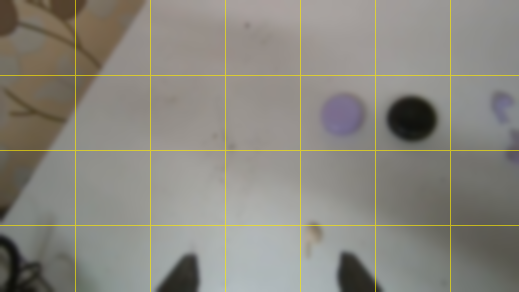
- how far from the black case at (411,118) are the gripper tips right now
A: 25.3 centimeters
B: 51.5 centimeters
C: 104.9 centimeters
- A
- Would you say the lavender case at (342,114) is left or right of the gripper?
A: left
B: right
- B
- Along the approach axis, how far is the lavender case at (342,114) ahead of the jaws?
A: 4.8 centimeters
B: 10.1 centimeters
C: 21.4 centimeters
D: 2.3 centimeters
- C
